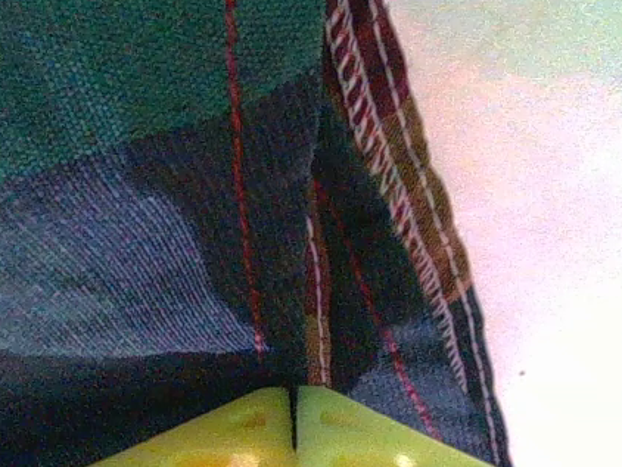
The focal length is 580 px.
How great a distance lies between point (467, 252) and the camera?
99 millimetres

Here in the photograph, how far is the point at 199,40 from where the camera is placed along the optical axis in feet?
0.248

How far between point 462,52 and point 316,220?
1.30 inches

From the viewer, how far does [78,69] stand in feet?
0.244

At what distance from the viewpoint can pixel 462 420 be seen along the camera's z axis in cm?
11.5

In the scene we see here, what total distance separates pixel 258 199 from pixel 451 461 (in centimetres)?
4.3

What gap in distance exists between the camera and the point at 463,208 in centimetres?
9.5

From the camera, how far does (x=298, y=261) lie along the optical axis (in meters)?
0.091

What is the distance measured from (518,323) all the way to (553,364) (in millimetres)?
14

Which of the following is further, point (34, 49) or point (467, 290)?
point (467, 290)

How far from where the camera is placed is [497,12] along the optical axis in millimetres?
82

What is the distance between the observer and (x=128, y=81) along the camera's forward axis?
0.076 metres

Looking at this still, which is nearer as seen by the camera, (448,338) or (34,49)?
(34,49)

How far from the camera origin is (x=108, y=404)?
101 mm

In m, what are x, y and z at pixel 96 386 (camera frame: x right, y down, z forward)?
(-0.037, 0.026, 0.098)

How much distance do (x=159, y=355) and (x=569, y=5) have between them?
0.083 meters

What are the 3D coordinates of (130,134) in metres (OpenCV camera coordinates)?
(-0.025, -0.014, 0.079)

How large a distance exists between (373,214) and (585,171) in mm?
36

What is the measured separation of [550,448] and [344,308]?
0.061 m

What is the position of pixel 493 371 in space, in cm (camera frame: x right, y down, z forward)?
(3.5, 2.6, 11.3)
